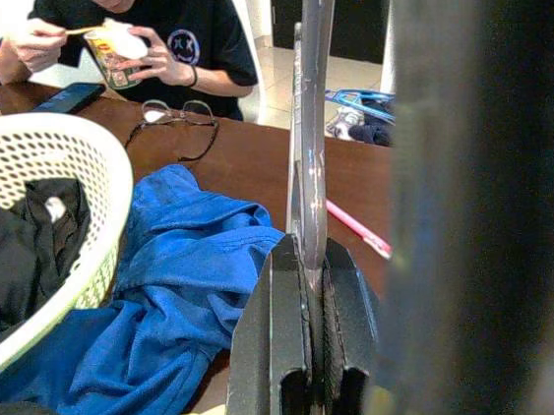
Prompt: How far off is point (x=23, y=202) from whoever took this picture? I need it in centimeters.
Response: 44.5 centimeters.

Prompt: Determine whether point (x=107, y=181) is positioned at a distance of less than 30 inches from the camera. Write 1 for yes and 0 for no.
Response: 1

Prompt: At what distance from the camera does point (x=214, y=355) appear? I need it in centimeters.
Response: 28.3 centimeters.

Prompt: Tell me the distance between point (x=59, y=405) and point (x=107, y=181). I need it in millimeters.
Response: 195 millimeters.

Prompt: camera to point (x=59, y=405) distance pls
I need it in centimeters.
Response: 24.7 centimeters.

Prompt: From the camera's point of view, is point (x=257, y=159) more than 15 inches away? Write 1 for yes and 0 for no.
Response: 1

